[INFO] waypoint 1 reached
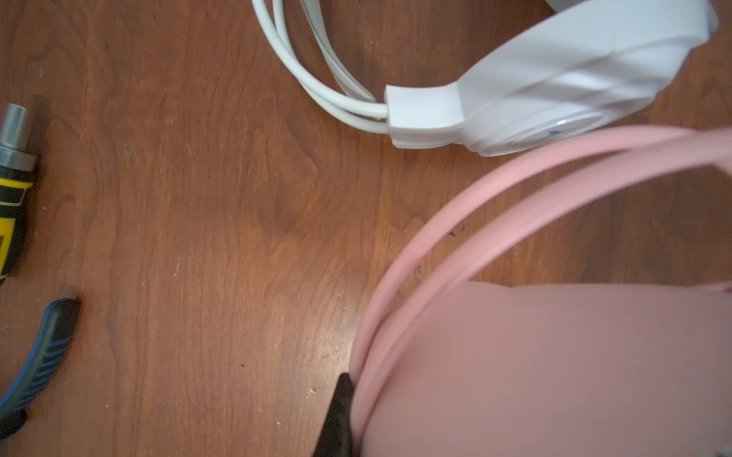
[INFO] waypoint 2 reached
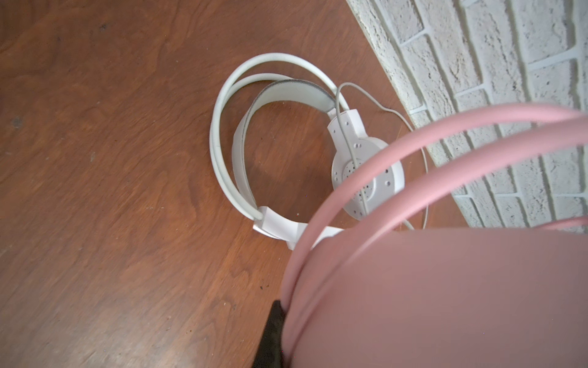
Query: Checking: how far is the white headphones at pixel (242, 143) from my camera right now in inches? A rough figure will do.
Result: 8 in
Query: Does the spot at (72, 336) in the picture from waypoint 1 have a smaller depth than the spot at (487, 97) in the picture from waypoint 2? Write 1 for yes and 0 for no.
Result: 1
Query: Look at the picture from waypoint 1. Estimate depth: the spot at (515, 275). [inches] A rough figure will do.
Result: 8 in
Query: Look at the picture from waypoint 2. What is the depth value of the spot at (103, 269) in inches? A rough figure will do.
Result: 7 in
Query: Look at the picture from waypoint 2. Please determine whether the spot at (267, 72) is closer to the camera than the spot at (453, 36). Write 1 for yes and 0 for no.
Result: 1
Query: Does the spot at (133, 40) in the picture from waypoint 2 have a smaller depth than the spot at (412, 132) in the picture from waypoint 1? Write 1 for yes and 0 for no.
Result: 0
